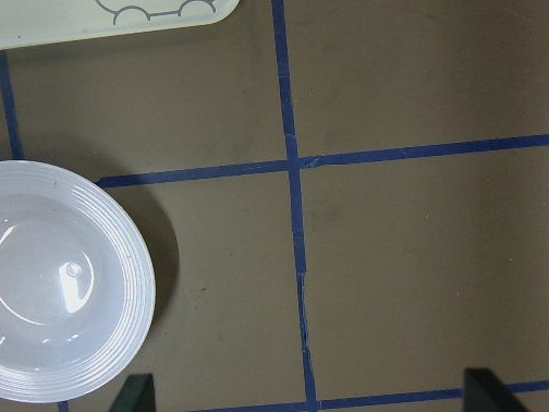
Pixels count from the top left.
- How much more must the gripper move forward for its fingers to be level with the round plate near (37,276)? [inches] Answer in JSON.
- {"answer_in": 12.1}
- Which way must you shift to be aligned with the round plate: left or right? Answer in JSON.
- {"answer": "left"}
